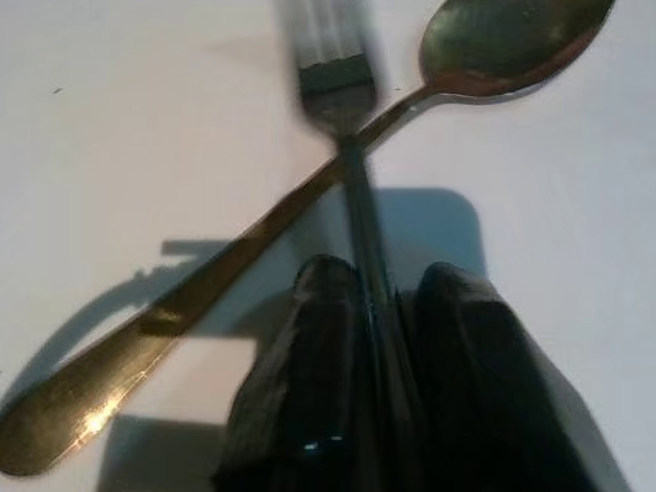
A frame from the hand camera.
**In this picture, how far from the camera is the golden spoon at <319, 181>, in inches?**
4.8 in

**What's the distance from my viewpoint to pixel <310, 19>, in inches?**
6.1 in

**please estimate depth for pixel <607, 163>
Answer in inches.**
4.5 in

**Depth difference? pixel <94, 1> vs. pixel <610, 199>. Answer in inches.**
2.9 in

